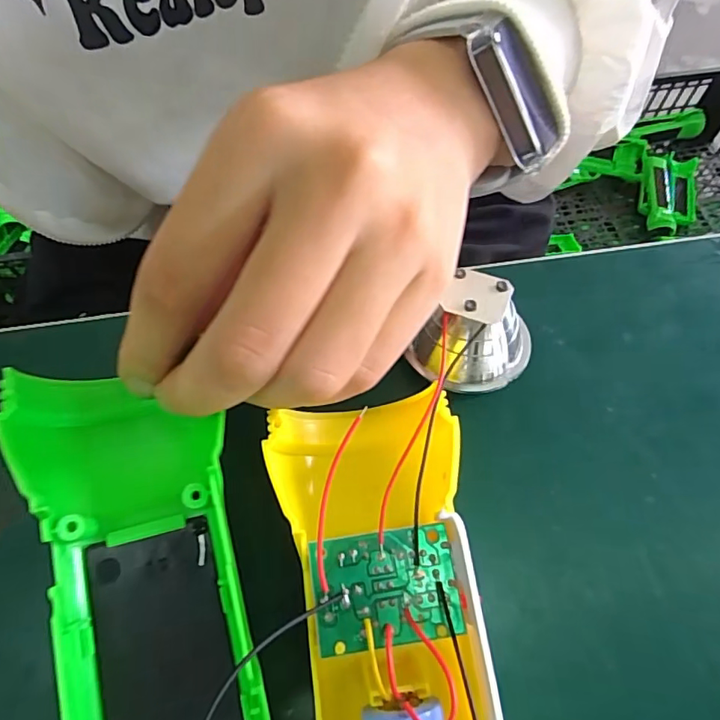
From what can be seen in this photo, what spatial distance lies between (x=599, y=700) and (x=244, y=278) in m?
0.143

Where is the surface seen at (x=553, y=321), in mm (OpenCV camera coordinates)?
(70, -14, 183)

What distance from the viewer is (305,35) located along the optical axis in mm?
209

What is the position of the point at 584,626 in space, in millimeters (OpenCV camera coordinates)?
(64, 76, 142)

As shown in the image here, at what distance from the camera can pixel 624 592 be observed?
14.6 cm

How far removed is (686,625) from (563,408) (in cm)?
6.9

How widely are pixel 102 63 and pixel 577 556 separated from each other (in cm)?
23.8

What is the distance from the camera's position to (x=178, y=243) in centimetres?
10.9

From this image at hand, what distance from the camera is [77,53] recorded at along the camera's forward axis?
0.185 m

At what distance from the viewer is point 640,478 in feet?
0.528

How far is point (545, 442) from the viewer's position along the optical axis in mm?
165

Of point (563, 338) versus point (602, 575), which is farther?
point (563, 338)

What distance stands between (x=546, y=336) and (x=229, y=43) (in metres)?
0.170

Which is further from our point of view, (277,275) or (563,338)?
(563,338)

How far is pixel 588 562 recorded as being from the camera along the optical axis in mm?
149

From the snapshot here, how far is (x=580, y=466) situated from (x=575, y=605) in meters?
0.042

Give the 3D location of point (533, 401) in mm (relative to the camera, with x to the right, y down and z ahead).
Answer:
(59, 14, 170)

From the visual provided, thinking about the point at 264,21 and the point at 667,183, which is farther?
the point at 667,183

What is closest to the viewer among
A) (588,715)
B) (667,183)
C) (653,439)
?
(588,715)

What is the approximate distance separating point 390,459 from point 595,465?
7.0cm

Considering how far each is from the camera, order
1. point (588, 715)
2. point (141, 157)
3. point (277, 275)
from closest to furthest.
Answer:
point (277, 275)
point (588, 715)
point (141, 157)

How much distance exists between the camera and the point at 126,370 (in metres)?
0.136

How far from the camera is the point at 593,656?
138 millimetres
